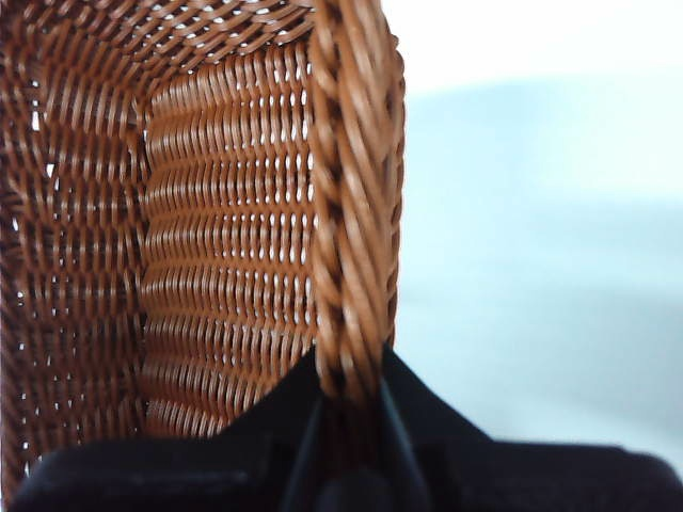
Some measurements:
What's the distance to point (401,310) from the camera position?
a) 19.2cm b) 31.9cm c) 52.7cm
b

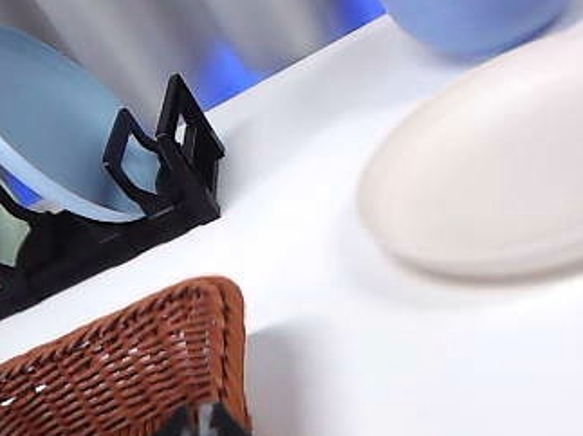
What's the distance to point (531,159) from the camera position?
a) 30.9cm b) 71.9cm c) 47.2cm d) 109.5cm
c

